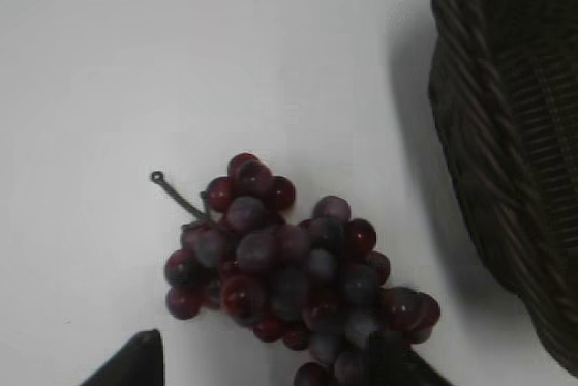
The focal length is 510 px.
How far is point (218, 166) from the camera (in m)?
0.233
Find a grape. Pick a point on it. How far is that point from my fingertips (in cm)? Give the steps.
Where the fingertips would meet: pixel (265, 371), depth ~ 12.0 cm
Grape: pixel (183, 302), depth ~ 22.2 cm
Ahead = object depth - fingertip depth = 22.2 - 12.0 = 10.2 cm
Right of the fingertips ~ -3.4 cm
Down from the fingertips ~ -0.2 cm
Distance = sqrt(ahead**2 + right**2 + down**2) = sqrt(10.2**2 + (-3.4)**2 + (-0.2)**2) = 10.8 cm
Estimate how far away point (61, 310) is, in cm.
23.1
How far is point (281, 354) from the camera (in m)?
0.236
